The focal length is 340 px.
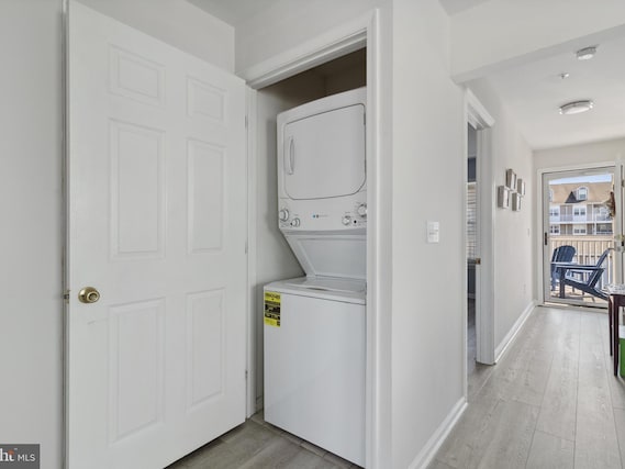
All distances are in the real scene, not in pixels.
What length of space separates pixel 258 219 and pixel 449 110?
1.31m

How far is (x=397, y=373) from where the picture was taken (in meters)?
1.47

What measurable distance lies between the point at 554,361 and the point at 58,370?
3.52 metres

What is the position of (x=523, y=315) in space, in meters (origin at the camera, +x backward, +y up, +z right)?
(-4.19, -1.01, 2.62)

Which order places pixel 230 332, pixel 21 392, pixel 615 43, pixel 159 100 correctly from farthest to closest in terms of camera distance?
pixel 615 43, pixel 230 332, pixel 159 100, pixel 21 392

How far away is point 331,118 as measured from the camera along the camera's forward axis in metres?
1.78

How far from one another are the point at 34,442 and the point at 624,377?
3732mm

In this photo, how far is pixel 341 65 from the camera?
2484mm

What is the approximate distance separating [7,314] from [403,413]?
164 centimetres

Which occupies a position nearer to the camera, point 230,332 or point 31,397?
point 31,397

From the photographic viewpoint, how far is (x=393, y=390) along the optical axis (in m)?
1.45

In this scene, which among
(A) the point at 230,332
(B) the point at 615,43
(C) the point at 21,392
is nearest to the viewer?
(C) the point at 21,392

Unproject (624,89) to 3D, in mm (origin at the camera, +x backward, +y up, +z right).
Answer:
(-2929, 1265, 2722)

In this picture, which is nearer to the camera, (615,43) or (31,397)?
(31,397)

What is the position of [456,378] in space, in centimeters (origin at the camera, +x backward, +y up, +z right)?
(-210, -89, 90)

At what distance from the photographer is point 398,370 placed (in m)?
1.48

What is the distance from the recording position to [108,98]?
1378 millimetres

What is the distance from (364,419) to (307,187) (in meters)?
1.20

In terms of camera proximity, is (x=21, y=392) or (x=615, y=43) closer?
(x=21, y=392)

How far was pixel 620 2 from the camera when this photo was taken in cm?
139

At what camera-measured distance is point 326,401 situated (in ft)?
5.63

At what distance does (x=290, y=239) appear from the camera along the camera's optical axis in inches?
82.0

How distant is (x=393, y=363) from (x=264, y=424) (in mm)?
1013
